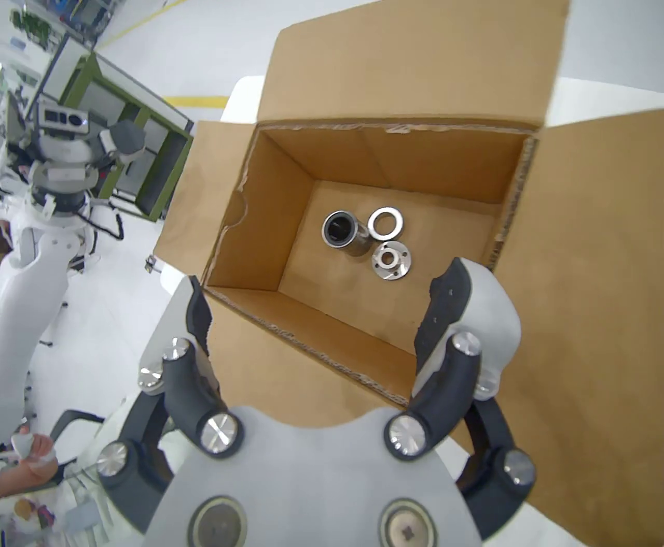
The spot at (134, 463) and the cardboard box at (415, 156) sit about 31.0 centimeters from each other.
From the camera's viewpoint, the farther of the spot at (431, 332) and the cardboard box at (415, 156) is the cardboard box at (415, 156).
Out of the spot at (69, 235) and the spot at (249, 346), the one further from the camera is the spot at (69, 235).
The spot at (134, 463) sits 5.7 centimeters from the camera.
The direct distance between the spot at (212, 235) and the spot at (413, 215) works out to 28.3 centimeters.
